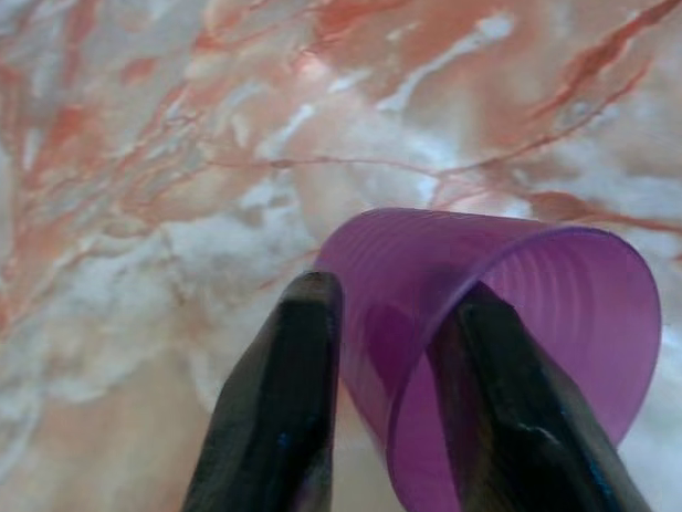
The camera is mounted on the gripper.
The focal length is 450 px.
Tell me which of pixel 296,310 and pixel 649,72 sits nearer to the lens.
A) pixel 296,310 B) pixel 649,72
Answer:
A) pixel 296,310
i need the depth for pixel 158,480
A) 192 millimeters B) 300 millimeters
Answer:
A) 192 millimeters
So how far away from us is pixel 512,103 in this picture?
A) 467 millimeters B) 198 millimeters C) 304 millimeters D) 719 millimeters
Answer:
B) 198 millimeters
What's the depth to pixel 65,348?
A) 230 millimeters B) 149 millimeters
Answer:
A) 230 millimeters
Give me the range from the camera to pixel 150,251.
A) 781 millimeters B) 1427 millimeters C) 234 millimeters D) 427 millimeters
Answer:
C) 234 millimeters
In this image, is pixel 678,86 over 290 millimeters away from the camera?
A) No B) Yes
Answer:
A) No
